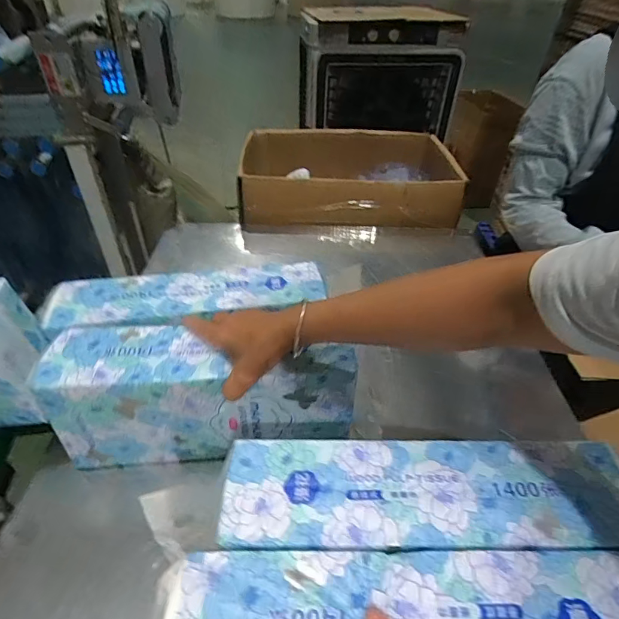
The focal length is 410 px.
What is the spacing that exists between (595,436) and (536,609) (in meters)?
0.40

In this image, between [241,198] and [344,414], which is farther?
[241,198]

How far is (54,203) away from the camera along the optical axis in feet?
3.88

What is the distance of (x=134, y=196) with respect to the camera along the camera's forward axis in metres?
1.45

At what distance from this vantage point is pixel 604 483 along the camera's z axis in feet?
1.15

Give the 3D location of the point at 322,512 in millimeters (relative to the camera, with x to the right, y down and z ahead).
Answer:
(11, 163, 326)

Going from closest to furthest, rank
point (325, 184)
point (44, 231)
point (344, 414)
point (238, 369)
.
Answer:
point (238, 369)
point (344, 414)
point (325, 184)
point (44, 231)

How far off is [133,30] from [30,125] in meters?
0.34

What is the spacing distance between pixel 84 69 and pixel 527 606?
4.014 feet

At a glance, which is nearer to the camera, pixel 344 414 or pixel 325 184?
pixel 344 414

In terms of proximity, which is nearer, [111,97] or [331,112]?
[111,97]

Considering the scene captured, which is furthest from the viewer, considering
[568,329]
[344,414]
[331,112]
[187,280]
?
[331,112]

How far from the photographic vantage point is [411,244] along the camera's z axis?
97.6 cm

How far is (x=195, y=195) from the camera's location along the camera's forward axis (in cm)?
164.7

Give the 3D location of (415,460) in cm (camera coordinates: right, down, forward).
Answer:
(9.4, 13.3, 36.0)

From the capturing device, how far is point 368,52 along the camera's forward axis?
1.71 metres

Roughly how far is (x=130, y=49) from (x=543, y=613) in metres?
1.23

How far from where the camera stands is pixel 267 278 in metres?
0.55

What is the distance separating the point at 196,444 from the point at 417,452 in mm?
269

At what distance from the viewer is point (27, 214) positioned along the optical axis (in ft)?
3.88

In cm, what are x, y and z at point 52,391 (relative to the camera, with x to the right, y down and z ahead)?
(-25.9, 8.3, 41.0)

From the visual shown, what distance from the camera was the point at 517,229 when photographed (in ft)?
2.61

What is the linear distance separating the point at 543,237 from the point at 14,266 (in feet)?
4.82
